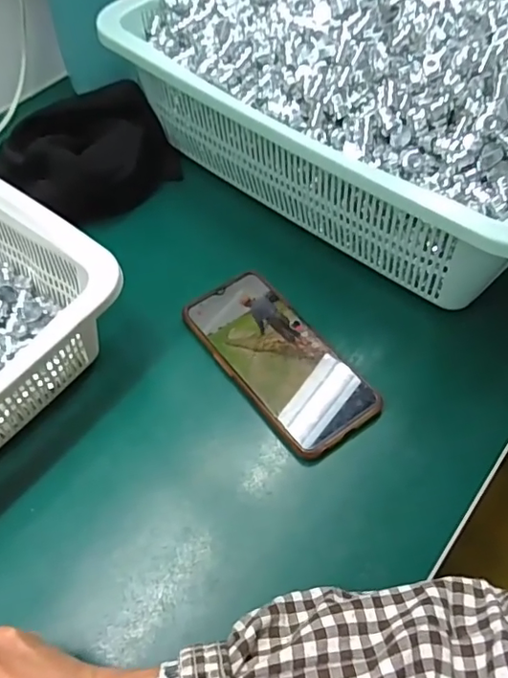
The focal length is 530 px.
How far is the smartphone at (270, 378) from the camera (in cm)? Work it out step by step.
Edges: (218, 286), (347, 437)
Physical span parallel to the image plane ≈ 15.1 cm
Span in pixels = √((347 − 218)² + (437 − 286)²) = 199 px
Distance = focal length × physical span ÷ span in pixels = 530 × 15.1 ÷ 199 = 40.2 cm
